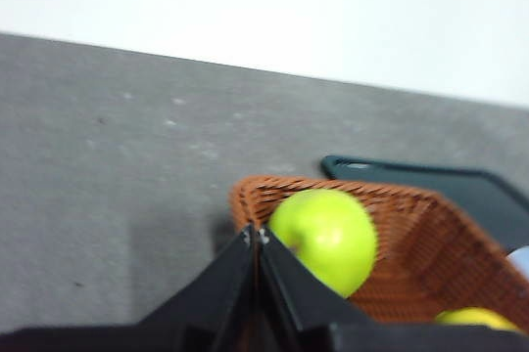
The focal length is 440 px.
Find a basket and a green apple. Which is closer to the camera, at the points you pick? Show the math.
Basket: pixel (425, 248), depth ≈ 36.7 cm
Green apple: pixel (326, 239), depth ≈ 26.7 cm
Depths: 26.7 < 36.7
Answer: green apple
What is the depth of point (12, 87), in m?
0.52
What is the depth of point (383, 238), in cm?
37.4
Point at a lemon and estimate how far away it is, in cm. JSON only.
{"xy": [476, 316], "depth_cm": 25.7}
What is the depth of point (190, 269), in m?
0.33
